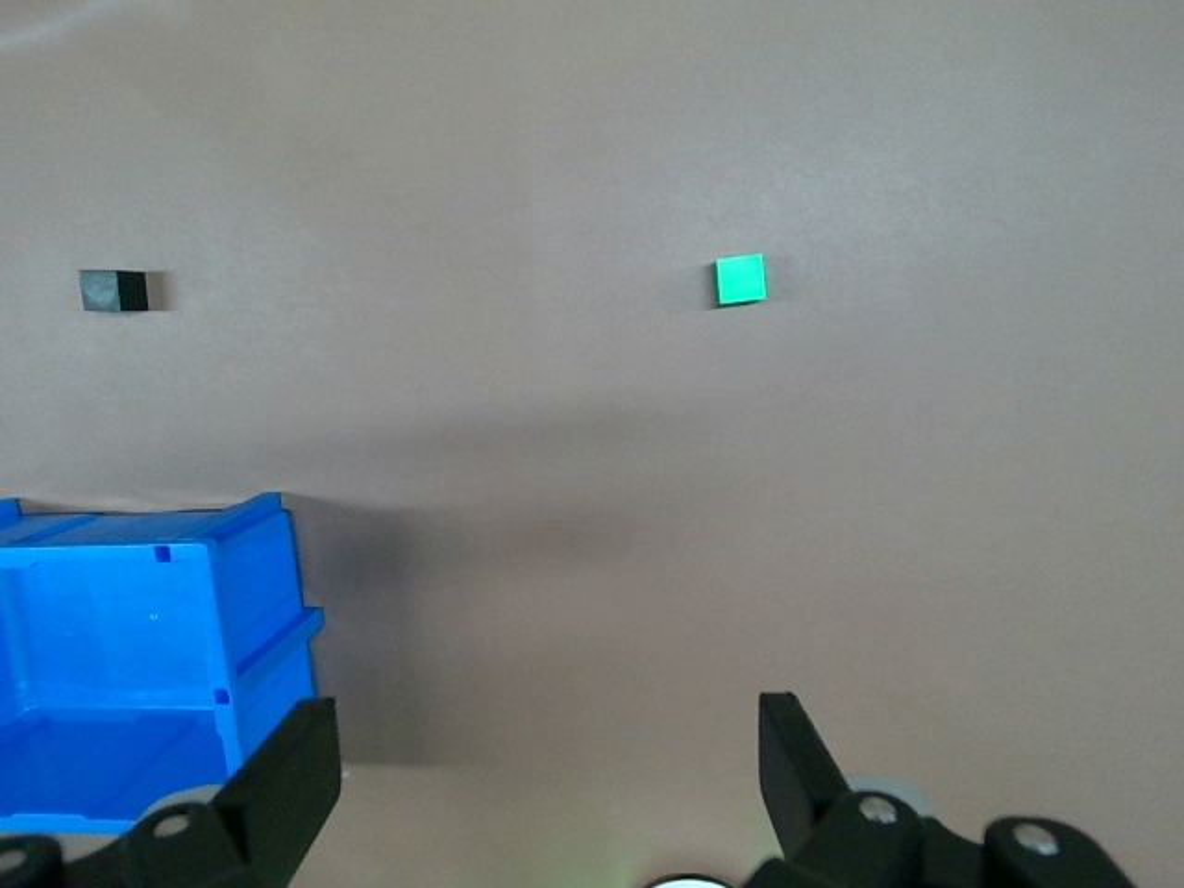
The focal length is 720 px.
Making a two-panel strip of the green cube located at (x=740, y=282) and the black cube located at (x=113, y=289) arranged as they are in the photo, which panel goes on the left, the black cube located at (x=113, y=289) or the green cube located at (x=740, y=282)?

the black cube

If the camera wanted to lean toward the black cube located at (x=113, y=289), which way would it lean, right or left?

left

